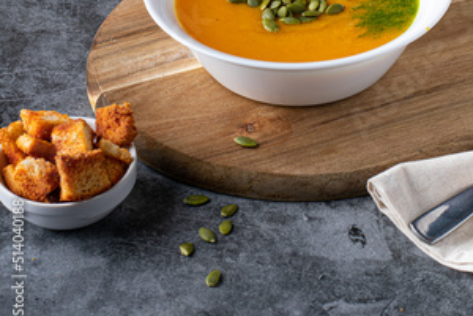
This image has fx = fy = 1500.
Question: How far away from the viewer does the crouton at x=82, y=174 sit?
Answer: around 77.9 cm

Question: What's the minimum gripper opening that fits around the crouton at x=82, y=174?
Answer: around 2.3 cm

